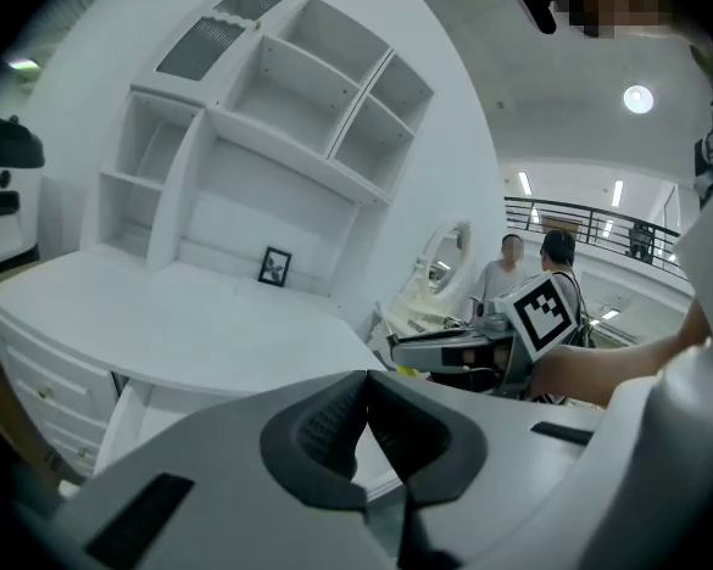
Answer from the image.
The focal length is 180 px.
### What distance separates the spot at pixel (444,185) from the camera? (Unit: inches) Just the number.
44.6

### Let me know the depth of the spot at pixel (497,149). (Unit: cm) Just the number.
331.0

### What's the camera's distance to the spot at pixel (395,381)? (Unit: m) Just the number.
0.092

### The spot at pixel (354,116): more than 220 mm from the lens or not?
Yes

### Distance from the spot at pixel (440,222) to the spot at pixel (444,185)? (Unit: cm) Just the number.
26.7

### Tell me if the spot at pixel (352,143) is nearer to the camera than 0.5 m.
No

